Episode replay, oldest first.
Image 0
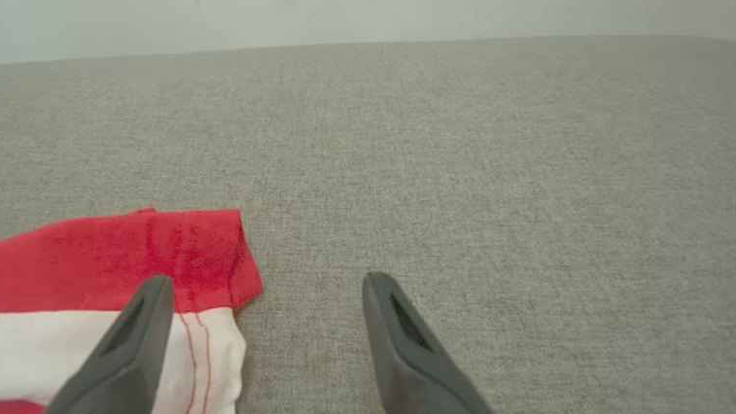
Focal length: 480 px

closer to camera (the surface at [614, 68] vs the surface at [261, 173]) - The surface at [261, 173]
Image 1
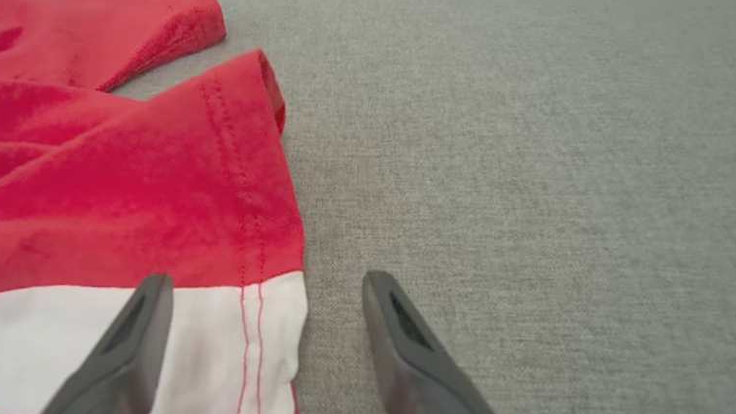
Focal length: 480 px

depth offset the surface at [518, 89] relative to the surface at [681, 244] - 62 millimeters
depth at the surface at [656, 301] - 137 millimeters
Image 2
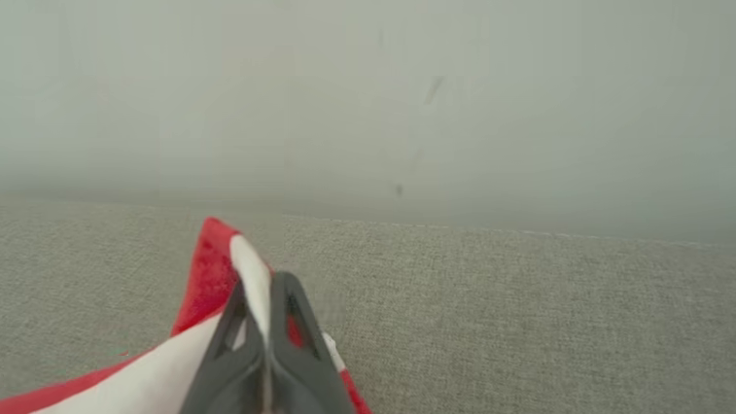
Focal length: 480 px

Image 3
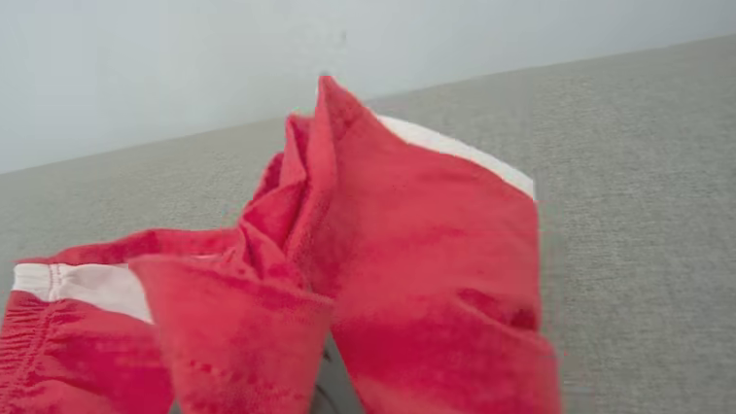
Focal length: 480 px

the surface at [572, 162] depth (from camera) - 251 millimeters
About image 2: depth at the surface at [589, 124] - 318 millimeters
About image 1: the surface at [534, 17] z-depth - 272 millimeters
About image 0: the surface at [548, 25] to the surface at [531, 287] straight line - 437 millimeters
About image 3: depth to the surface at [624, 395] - 154 millimeters
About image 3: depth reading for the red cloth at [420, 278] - 147 millimeters
